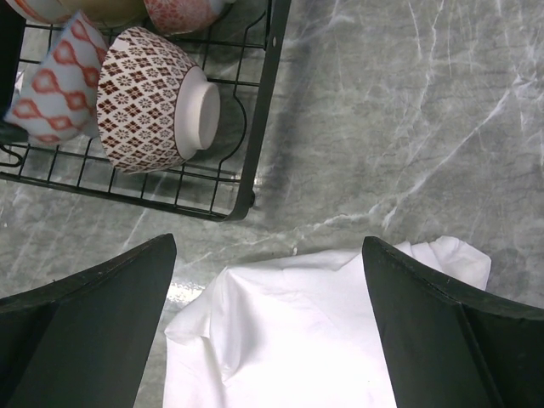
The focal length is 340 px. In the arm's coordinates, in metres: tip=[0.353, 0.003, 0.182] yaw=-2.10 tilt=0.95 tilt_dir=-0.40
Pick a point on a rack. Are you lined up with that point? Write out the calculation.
Rack: pixel (239, 51)
Going straight down, the gripper lands at: (307, 233)
Gap right in the image: about -0.067 m
Gap up in the image: about 0.182 m
Image right, in the arm's axes = (cos(yaw), sin(yaw)) = (cos(-2.10), sin(-2.10)) = (-0.505, -0.863)
Image up, in the arm's axes = (-sin(yaw), cos(yaw)) = (0.863, -0.505)
Move = gap right * image right + gap up * image up = -0.067 * (-0.505, -0.863) + 0.182 * (0.863, -0.505) = (0.191, -0.034) m
Goal = tip + move = (0.353, 0.003) + (0.191, -0.034) = (0.544, -0.031) m
Distance to move = sqrt(0.191^2 + (-0.034)^2) = 0.194 m
Lined up (within 0.02 m)? 0.194 >= 0.02, so no
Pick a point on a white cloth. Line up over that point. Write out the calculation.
White cloth: pixel (280, 333)
Going straight down, the gripper lands at: (307, 233)
Gap right in the image: about -0.023 m
Gap up in the image: about -0.090 m
Image right, in the arm's axes = (cos(yaw), sin(yaw)) = (cos(-2.10), sin(-2.10)) = (-0.505, -0.863)
Image up, in the arm's axes = (-sin(yaw), cos(yaw)) = (0.863, -0.505)
Move = gap right * image right + gap up * image up = -0.023 * (-0.505, -0.863) + (-0.090) * (0.863, -0.505) = (-0.066, 0.065) m
Goal = tip + move = (0.353, 0.003) + (-0.066, 0.065) = (0.287, 0.068) m
Distance to move = sqrt((-0.066)^2 + 0.065^2) = 0.093 m
Already lined up (within 0.02 m)? 0.093 >= 0.02, so no
